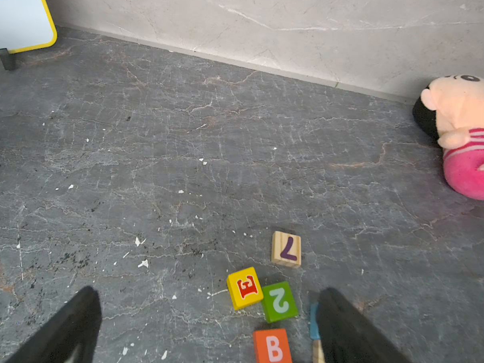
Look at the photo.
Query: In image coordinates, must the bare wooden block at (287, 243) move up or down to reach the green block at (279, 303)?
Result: Down.
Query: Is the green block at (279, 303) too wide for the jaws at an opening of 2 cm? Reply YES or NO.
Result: YES.
